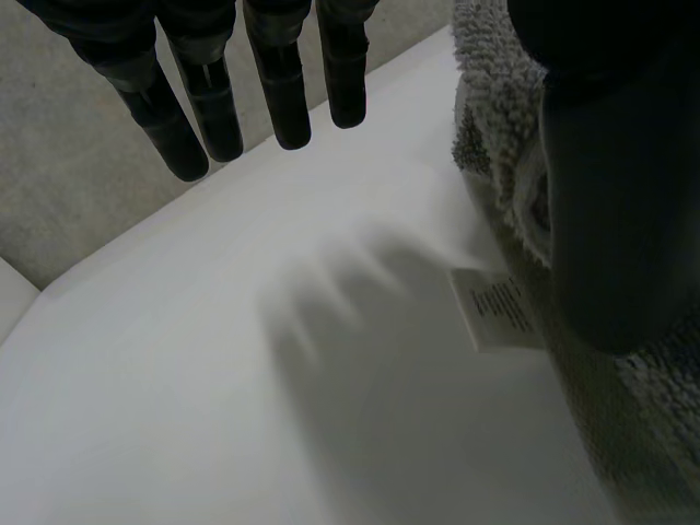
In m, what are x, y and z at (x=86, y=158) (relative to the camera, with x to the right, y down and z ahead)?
(-0.379, -0.155, 0.610)

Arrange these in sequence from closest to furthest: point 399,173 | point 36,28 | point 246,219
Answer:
point 399,173 < point 246,219 < point 36,28

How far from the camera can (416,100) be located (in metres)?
0.432

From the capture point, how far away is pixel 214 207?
50.0 cm

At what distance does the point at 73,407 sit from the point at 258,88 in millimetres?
509

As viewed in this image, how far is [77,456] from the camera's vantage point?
0.242 meters

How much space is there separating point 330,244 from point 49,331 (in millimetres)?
357

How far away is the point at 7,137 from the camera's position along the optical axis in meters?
0.573

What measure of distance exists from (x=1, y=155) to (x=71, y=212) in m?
0.107

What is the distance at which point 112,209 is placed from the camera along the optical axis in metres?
0.647

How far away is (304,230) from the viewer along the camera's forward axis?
0.322 meters

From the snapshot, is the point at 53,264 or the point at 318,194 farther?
the point at 53,264

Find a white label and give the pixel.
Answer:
(499, 313)

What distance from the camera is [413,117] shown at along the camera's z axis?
0.392 meters

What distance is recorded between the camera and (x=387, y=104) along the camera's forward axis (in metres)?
0.475

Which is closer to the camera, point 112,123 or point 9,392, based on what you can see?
point 9,392

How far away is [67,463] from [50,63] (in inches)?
21.34

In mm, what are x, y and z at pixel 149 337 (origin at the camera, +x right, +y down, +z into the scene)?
(-147, 52, 312)
